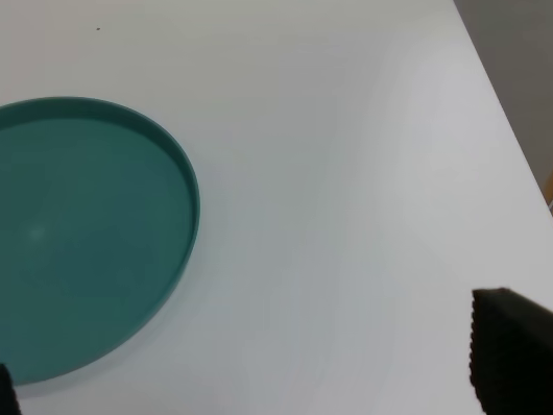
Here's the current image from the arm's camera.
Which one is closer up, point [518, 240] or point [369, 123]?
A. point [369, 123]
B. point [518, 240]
B
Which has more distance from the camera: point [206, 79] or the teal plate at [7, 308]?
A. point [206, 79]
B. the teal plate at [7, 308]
A
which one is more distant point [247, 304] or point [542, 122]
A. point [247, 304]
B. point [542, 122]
B
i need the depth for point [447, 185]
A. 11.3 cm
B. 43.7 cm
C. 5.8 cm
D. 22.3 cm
B
